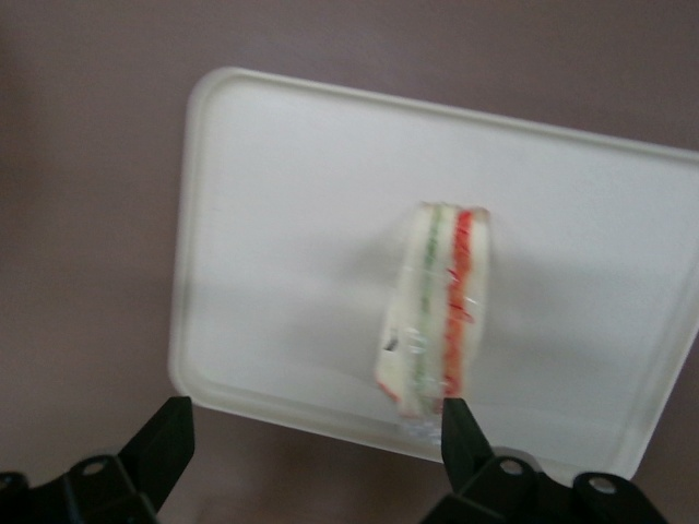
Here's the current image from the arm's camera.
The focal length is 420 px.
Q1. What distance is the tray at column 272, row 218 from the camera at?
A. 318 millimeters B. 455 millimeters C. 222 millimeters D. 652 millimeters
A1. A

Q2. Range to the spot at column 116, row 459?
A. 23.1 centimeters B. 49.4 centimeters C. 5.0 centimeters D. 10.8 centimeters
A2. D

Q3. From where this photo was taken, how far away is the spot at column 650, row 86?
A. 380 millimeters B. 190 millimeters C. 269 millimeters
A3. C

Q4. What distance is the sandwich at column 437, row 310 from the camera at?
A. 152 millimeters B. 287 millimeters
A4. B

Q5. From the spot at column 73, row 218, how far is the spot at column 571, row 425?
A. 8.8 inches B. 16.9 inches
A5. B

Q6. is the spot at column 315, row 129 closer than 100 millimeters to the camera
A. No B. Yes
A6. A

